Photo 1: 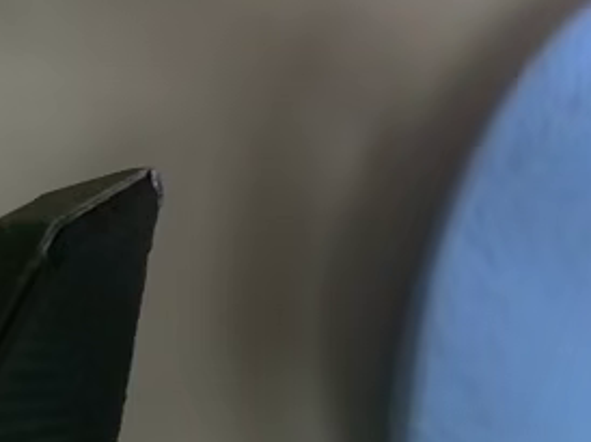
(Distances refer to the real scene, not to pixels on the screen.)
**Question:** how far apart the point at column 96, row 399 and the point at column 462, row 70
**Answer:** Roughly 112 millimetres.

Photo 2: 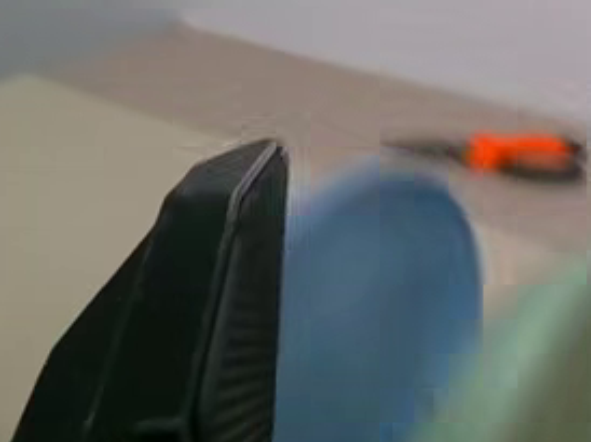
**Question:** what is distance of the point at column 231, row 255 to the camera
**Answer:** Roughly 71 millimetres.

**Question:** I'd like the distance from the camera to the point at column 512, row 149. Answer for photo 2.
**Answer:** Roughly 642 millimetres.

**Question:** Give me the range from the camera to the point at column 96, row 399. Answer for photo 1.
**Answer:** Roughly 84 millimetres.

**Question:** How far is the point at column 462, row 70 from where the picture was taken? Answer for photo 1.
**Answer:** Roughly 171 millimetres.

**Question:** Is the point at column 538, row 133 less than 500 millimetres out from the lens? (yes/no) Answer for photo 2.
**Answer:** No.

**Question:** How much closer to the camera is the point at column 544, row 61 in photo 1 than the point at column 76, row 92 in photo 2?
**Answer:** 676 millimetres.

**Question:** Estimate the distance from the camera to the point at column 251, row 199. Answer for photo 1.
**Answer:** Roughly 147 millimetres.

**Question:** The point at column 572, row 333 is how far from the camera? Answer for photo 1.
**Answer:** Roughly 167 millimetres.

